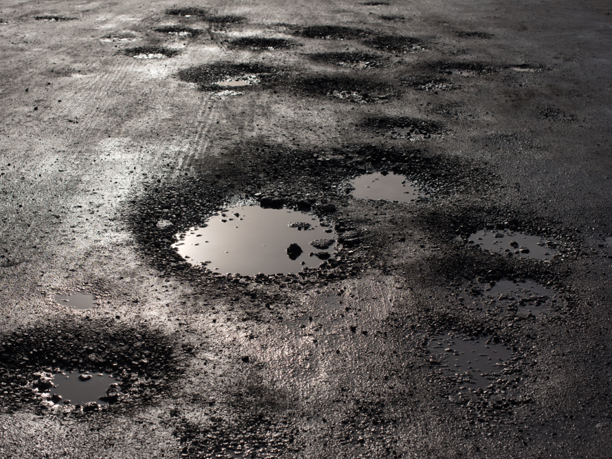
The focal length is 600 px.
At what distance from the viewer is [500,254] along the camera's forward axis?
472cm

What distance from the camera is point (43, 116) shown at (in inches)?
280

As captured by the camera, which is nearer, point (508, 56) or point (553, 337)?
point (553, 337)

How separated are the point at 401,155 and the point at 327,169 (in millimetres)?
875

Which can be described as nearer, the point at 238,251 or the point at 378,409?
the point at 378,409

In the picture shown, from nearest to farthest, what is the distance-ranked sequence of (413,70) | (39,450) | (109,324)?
(39,450)
(109,324)
(413,70)

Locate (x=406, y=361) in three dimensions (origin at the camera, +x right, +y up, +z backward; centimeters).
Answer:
(61, -80, -366)

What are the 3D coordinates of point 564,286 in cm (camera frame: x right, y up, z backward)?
(188, -41, -442)

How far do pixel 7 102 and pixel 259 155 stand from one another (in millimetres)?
3615

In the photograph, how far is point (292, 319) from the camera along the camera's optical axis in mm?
3985

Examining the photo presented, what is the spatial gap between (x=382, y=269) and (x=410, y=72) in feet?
17.2

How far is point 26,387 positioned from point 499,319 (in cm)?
294

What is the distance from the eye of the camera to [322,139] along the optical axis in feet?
21.6

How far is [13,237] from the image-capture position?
4.80 meters

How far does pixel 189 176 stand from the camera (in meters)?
5.74

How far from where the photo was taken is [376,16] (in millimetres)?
12434

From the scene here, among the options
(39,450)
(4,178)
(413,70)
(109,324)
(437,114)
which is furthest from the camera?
(413,70)

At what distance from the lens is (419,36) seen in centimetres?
1099

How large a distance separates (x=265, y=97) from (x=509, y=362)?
507 cm

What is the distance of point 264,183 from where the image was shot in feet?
18.5

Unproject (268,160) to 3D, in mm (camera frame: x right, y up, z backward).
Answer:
(-373, 694, -6066)

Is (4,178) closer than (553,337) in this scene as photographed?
No

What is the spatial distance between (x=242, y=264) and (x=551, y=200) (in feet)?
9.84
